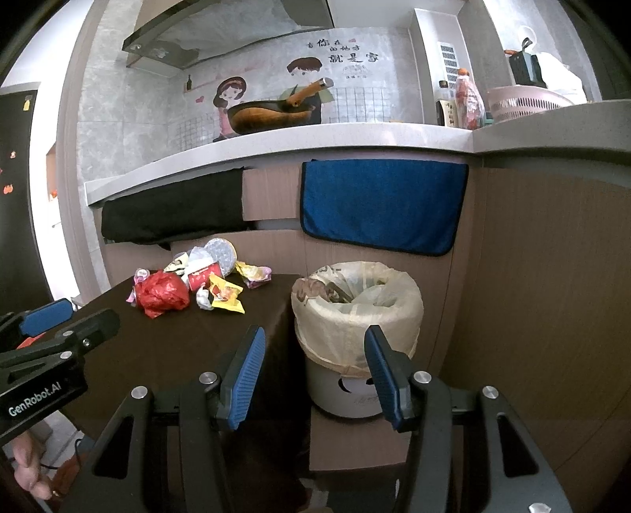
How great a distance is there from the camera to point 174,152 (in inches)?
43.96

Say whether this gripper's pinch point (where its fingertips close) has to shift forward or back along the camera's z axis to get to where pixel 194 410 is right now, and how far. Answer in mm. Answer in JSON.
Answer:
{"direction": "back", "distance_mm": 71}

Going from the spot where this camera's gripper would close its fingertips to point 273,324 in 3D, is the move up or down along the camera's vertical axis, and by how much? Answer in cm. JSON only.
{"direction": "down", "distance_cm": 6.3}

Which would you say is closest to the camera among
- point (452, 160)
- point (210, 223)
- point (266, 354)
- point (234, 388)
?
point (234, 388)

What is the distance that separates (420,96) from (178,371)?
125.5 centimetres

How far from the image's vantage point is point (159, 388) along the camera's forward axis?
250 mm

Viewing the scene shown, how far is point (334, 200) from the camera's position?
0.521m

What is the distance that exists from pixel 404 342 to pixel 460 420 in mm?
340

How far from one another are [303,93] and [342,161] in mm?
279

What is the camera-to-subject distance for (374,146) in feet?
1.476

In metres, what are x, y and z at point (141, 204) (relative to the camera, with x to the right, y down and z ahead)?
(-0.547, -0.198, 0.606)

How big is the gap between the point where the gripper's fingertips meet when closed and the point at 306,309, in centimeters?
29.2

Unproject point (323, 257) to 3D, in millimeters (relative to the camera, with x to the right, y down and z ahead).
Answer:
(20, -23, 584)

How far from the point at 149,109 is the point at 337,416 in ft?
5.265

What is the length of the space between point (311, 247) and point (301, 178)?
0.542 feet

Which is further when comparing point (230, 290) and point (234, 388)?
point (230, 290)

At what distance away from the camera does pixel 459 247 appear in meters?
0.507

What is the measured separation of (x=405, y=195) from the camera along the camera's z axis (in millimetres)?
486

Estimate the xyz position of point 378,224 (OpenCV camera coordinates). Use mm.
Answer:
(142, -95, 523)

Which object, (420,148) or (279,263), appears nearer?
(420,148)

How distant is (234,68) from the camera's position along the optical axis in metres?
0.894

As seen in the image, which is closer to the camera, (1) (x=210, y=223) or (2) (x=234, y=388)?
(2) (x=234, y=388)

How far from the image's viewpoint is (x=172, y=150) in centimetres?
111.4

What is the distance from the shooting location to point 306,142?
0.468 metres

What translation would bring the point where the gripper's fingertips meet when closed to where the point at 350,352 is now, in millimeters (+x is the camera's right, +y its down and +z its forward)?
(57, 103, 249)

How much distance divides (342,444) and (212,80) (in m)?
1.597

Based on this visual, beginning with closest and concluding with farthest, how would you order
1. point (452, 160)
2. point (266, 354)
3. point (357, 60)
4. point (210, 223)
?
point (266, 354), point (452, 160), point (210, 223), point (357, 60)
